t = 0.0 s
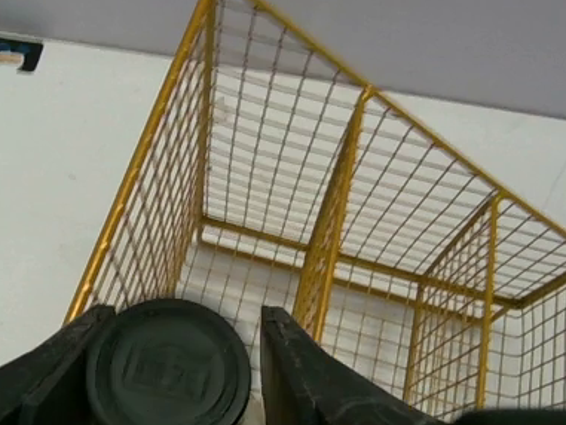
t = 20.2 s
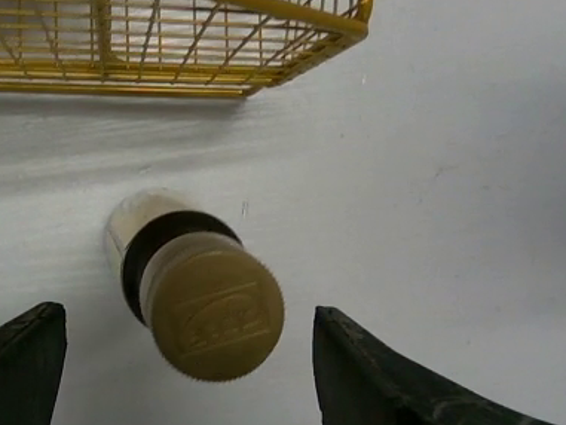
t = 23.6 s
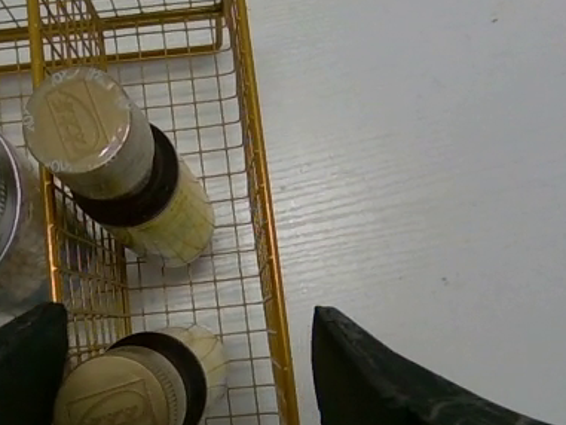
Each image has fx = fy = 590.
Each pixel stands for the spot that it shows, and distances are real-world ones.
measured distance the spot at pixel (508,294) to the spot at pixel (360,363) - 26 centimetres
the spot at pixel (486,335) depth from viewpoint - 33 centimetres
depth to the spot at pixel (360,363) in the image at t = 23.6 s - 10 centimetres
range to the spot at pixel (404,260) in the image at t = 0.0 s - 44 centimetres
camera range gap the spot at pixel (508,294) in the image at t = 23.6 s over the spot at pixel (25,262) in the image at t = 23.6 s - 17 centimetres
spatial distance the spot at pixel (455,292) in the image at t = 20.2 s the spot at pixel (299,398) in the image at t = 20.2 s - 10 centimetres
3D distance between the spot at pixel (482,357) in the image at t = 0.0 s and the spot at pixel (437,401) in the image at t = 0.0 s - 15 centimetres
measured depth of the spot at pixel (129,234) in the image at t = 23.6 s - 20 centimetres
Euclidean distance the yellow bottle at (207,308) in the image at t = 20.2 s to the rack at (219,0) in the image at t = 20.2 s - 6 centimetres
